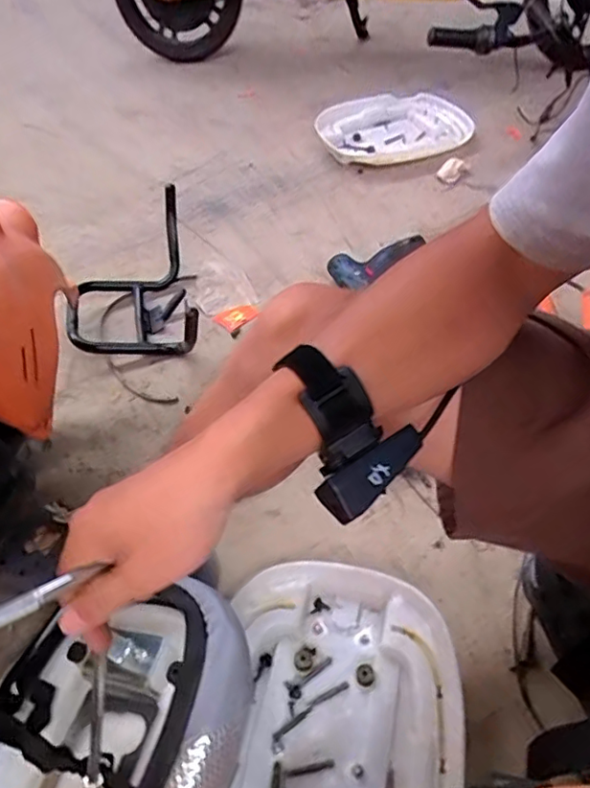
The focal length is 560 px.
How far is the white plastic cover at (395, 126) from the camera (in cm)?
137.5
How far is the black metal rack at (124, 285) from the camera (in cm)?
93.8
